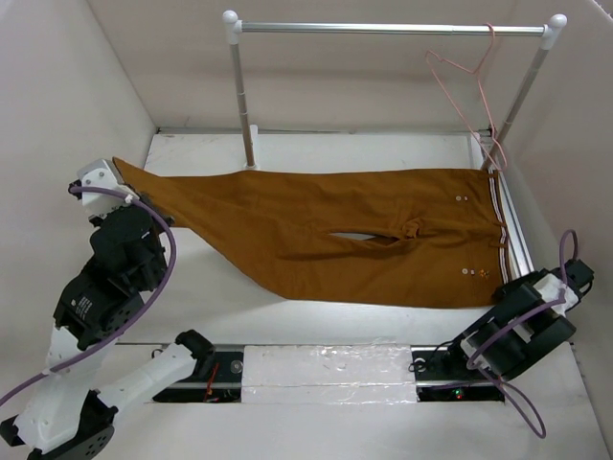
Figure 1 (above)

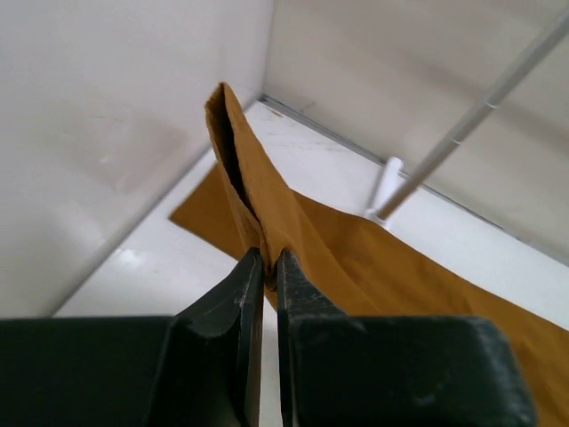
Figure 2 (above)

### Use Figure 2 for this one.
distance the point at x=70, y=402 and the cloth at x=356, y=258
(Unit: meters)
0.597 metres.

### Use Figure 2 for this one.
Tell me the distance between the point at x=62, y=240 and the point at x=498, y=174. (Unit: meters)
0.758 metres.

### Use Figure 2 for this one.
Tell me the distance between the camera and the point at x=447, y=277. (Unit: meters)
0.638 metres.

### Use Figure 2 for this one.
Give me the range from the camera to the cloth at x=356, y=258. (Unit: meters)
0.607 metres.

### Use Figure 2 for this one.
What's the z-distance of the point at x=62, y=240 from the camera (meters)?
0.433 metres.

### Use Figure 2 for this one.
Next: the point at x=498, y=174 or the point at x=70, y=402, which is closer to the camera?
The point at x=70, y=402.

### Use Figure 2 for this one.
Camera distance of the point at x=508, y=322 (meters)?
0.614 metres.

